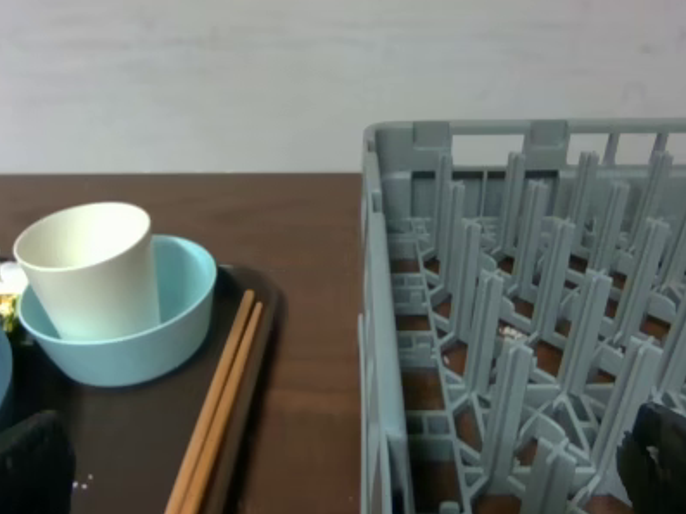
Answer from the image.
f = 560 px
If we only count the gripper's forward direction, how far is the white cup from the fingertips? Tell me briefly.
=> 24.3 cm.
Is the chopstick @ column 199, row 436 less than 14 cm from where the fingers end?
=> No.
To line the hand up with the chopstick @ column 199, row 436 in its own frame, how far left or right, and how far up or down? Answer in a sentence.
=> Move the gripper 7.6 cm to the left and 14.4 cm down.
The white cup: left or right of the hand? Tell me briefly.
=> Left, that's it.
